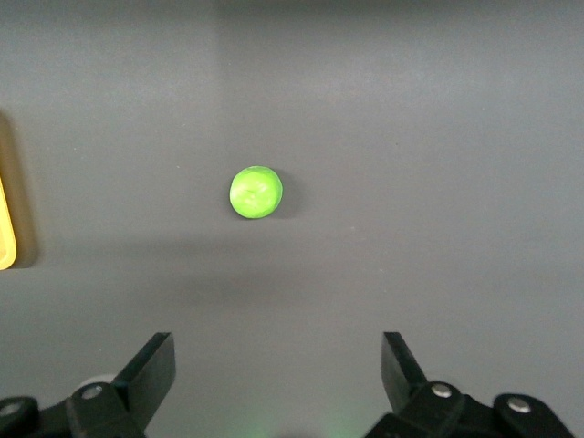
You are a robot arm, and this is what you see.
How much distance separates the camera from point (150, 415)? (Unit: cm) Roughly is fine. I'd estimate 13 cm.
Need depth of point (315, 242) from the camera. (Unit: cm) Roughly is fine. Point (315, 242) sits about 58 cm away.
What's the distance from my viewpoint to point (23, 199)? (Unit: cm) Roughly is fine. It's about 57 cm away.
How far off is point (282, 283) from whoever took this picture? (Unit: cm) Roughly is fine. Depth: 60 cm.
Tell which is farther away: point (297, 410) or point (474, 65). The farther one is point (297, 410).
